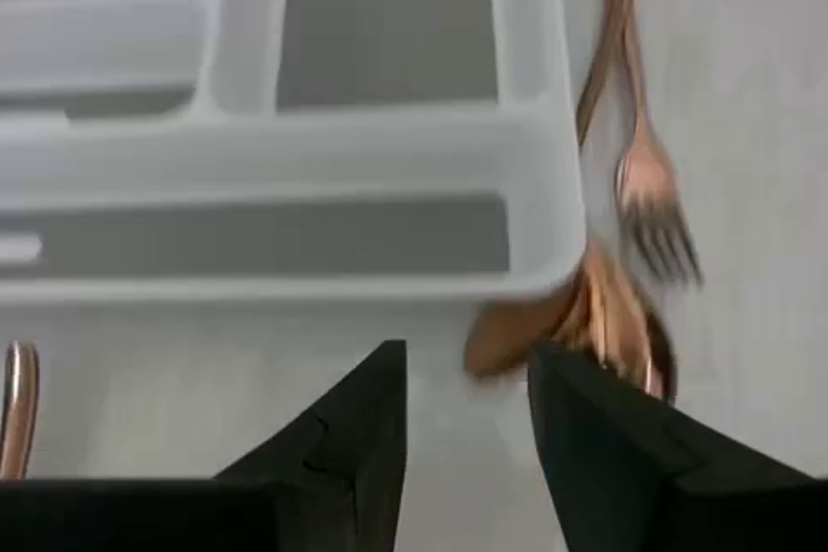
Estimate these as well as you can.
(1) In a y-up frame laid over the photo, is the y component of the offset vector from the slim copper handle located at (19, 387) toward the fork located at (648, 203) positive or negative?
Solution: Positive.
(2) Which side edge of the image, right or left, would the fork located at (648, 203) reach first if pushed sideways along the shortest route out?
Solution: Right.
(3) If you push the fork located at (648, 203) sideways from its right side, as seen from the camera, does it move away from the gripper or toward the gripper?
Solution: Toward the gripper.
